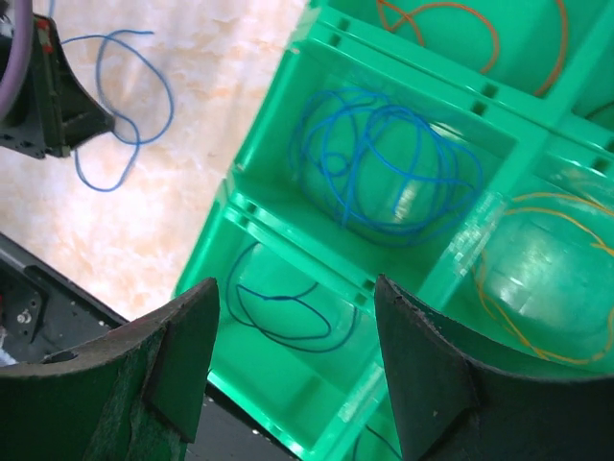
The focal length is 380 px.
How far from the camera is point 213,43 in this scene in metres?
0.328

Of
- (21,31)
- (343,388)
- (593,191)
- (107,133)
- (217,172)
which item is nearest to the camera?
(593,191)

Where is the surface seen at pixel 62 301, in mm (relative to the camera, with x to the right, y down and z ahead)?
(-275, 76, 420)

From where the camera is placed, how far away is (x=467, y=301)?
26.3 centimetres

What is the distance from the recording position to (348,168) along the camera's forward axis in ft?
0.967

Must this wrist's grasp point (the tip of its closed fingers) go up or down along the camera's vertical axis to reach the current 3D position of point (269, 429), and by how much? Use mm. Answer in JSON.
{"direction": "down", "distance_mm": 111}

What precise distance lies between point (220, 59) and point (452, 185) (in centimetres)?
22.4

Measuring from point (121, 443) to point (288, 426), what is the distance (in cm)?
20.6

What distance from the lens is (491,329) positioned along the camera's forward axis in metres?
0.241

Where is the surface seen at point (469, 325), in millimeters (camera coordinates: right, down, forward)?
(99, 56, 229)

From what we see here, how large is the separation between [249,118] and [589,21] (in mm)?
245

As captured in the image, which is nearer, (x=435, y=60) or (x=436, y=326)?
(x=436, y=326)

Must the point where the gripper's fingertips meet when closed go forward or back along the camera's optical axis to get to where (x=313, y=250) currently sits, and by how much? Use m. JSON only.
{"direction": "forward", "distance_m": 0.080}

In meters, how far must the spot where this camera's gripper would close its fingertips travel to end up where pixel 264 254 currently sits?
0.180

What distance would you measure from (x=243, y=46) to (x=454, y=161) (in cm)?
20.0

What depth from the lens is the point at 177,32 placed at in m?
0.339

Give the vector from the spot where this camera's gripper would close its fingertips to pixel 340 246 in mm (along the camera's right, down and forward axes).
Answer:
(25, -12, 95)

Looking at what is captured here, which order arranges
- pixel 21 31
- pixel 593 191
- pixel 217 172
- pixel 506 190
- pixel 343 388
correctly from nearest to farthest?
1. pixel 506 190
2. pixel 593 191
3. pixel 21 31
4. pixel 343 388
5. pixel 217 172

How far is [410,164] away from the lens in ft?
0.912

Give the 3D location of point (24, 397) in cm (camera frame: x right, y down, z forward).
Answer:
(-3.4, 2.0, 4.5)

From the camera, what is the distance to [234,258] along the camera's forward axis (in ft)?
1.084

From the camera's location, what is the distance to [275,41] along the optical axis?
309 mm

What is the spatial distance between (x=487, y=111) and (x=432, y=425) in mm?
160

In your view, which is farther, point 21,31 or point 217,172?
point 217,172

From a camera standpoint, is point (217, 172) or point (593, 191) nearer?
point (593, 191)

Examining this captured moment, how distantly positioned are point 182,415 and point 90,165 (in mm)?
366

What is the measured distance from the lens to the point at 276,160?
299 millimetres
